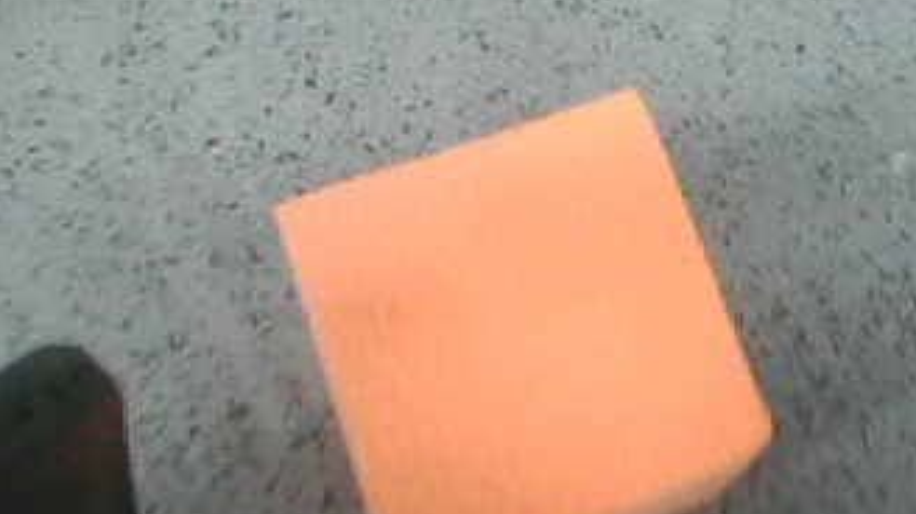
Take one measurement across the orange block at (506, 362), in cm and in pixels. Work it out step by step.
Real span ≈ 5.7 cm
Edge pixels: (340, 418), (719, 292)
Span in the image = √((719 - 340)² + (418 - 292)²) = 399 px
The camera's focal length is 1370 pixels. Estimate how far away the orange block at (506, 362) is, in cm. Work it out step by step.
Distance = focal length · real span / span in the image = 1370 · 5.7 / 399 = 19.6 cm
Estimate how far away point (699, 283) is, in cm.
20.4
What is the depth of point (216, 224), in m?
0.26
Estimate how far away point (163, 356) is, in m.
0.25
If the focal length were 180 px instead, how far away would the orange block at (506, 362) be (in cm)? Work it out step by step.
Distance = focal length · real span / span in the image = 180 · 5.7 / 399 = 2.6 cm
